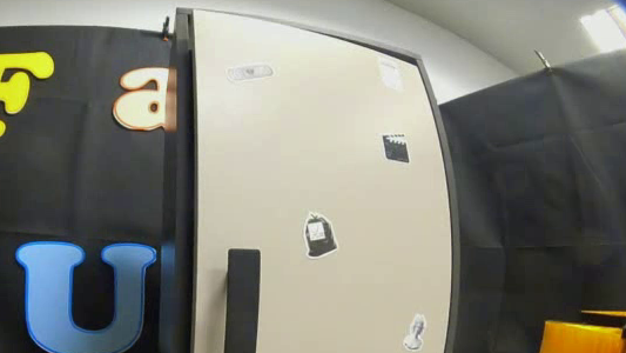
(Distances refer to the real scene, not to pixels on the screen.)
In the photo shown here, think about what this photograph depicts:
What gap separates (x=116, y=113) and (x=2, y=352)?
0.743 m

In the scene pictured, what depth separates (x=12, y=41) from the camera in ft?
2.545

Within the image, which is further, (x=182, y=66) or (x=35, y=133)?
(x=35, y=133)

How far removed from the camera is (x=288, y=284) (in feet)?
1.301

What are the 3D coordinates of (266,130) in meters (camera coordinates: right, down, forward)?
(-0.053, -0.062, 0.445)

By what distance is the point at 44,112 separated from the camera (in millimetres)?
764

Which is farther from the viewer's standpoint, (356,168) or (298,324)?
(356,168)

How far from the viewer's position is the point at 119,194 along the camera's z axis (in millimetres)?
797

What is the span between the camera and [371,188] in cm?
47.9

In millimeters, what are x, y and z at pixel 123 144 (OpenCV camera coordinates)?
(-457, -105, 850)

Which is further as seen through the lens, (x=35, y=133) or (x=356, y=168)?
(x=35, y=133)

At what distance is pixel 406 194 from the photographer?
0.501 metres

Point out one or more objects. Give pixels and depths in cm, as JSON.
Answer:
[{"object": "cabinet", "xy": [175, 302], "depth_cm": 35.0}, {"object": "dark vertical handle", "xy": [240, 319], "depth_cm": 33.8}]

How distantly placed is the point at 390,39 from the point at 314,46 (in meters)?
1.242

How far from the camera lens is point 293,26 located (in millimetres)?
527

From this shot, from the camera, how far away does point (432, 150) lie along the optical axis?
546 mm

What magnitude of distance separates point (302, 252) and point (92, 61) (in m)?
0.882

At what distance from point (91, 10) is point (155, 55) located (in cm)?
30.3
